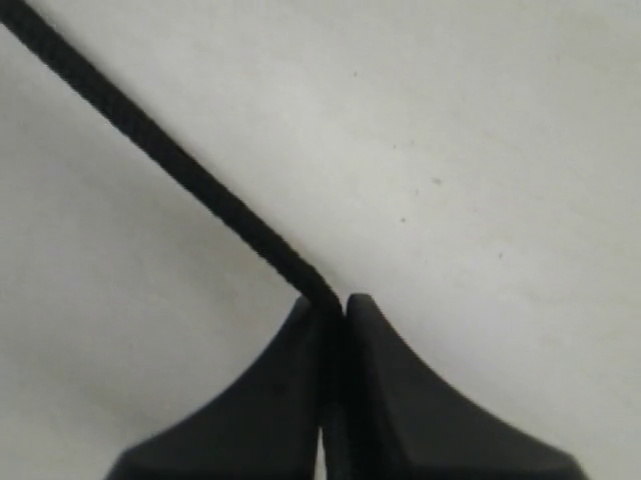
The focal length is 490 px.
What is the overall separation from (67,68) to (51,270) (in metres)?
0.065

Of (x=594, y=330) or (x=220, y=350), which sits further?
(x=594, y=330)

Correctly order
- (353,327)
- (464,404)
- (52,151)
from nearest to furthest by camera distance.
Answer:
1. (464,404)
2. (353,327)
3. (52,151)

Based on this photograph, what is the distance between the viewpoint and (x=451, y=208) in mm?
188

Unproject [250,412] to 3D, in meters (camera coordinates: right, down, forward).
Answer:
(-0.009, 0.026, 0.068)

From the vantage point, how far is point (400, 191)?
0.600ft

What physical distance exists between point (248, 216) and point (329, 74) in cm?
5.7

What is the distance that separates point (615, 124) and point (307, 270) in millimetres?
135

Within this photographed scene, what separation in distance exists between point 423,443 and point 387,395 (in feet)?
0.050

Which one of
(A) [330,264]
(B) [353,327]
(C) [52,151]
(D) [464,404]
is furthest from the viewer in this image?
(A) [330,264]

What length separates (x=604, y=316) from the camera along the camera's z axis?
0.207m

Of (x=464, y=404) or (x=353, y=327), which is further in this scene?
(x=353, y=327)

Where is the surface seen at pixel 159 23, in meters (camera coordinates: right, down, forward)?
(-0.051, -0.063, 0.159)

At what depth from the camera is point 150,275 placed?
169mm

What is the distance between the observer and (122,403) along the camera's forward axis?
0.565 ft

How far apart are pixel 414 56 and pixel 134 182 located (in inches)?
4.19

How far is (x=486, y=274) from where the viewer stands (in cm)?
19.4

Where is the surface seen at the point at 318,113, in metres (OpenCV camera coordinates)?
(0.000, -0.037, 0.173)

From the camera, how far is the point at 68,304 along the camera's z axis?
16.5cm

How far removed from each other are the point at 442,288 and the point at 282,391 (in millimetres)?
128

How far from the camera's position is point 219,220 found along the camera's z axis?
0.170 meters

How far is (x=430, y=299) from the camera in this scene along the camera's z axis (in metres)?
0.191

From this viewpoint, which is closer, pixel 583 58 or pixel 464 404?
pixel 464 404
